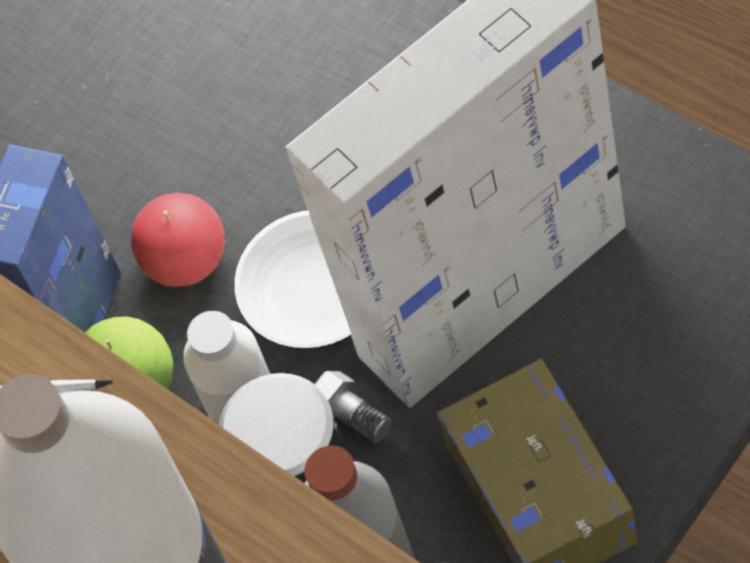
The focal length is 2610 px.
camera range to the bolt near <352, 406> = 1.74m
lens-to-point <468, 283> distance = 1.70m
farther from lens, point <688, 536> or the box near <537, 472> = Point <688, 536>
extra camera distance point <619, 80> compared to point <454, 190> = 0.98m
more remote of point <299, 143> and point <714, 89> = Point <714, 89>
